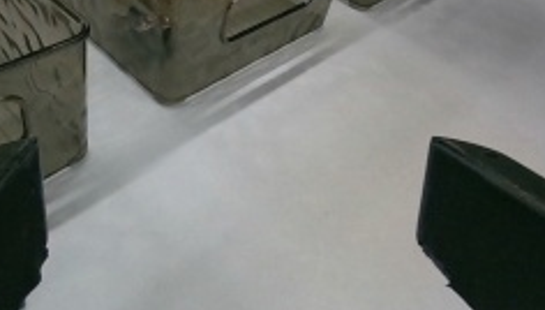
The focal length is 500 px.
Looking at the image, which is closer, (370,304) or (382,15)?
(370,304)

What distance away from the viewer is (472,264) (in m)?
0.089

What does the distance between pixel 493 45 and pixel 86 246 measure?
1.069 ft

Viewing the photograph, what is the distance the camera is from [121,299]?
199 mm

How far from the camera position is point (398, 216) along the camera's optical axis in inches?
10.35

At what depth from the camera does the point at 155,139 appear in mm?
259

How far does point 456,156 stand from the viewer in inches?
3.55

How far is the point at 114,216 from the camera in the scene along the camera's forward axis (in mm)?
223

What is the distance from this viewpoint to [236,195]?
0.247 metres

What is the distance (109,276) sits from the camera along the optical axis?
0.204 meters

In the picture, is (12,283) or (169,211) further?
(169,211)

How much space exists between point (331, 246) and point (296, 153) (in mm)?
57

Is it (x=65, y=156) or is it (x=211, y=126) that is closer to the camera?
(x=65, y=156)

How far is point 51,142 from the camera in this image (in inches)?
8.29

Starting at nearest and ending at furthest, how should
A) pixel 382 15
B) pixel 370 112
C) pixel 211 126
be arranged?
pixel 211 126 < pixel 370 112 < pixel 382 15

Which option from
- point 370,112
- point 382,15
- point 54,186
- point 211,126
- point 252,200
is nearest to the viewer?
point 54,186

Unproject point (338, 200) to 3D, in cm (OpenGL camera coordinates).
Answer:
(3.2, -2.2, -26.1)

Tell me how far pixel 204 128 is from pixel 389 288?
12.0cm

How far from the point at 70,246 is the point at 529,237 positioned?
18.1 cm

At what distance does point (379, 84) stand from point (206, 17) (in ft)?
0.444

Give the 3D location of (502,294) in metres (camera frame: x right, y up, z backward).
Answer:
(0.035, -0.021, -0.084)

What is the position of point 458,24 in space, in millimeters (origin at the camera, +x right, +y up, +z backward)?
(140, 100, -404)
